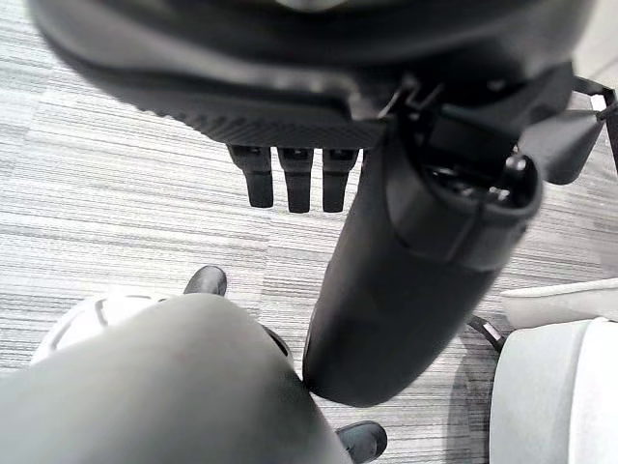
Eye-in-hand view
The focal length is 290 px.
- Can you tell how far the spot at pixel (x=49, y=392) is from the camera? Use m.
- I'd estimate 0.079 m.
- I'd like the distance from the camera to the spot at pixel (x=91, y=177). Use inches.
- 20.8 in, roughly.
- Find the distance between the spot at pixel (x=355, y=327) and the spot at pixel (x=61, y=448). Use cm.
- roughly 7.0 cm
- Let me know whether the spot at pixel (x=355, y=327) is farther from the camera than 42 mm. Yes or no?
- Yes.
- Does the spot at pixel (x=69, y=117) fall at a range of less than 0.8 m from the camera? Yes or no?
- Yes.
